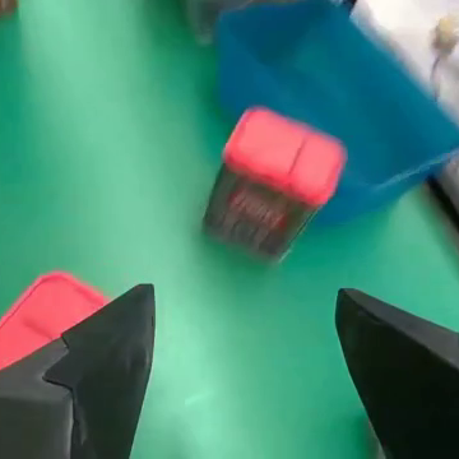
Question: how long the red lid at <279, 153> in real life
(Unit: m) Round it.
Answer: 0.06 metres

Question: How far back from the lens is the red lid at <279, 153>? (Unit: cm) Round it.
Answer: 23 centimetres

